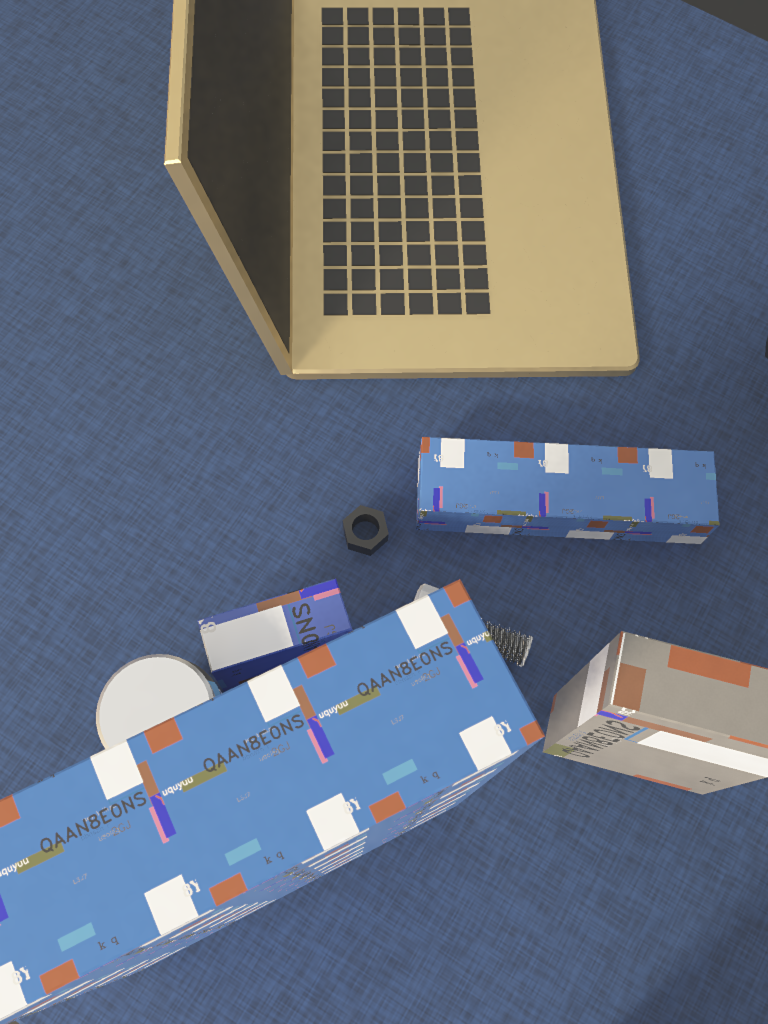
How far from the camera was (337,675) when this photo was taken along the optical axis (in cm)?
32.1

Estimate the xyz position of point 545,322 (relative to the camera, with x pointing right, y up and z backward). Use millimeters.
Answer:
(108, 126, -689)

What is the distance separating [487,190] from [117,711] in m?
0.442

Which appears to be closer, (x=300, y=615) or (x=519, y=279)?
(x=300, y=615)

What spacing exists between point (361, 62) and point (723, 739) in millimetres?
552

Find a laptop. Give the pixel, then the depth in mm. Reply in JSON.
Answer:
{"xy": [407, 183], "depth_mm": 723}

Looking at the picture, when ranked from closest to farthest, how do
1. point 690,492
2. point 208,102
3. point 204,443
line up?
point 208,102 → point 690,492 → point 204,443

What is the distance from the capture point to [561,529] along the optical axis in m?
0.636

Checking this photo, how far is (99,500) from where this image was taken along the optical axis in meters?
0.650

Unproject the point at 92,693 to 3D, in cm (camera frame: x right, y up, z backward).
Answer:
(-17.2, -10.7, -60.9)

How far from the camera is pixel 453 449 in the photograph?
62.8cm

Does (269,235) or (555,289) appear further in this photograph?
(555,289)

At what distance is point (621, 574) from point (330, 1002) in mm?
299

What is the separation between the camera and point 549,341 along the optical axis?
68.4 centimetres

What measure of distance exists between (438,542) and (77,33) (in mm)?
479

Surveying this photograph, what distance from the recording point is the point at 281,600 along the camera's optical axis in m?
0.544

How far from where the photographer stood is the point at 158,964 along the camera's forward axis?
56.0 cm

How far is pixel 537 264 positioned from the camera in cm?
70.4
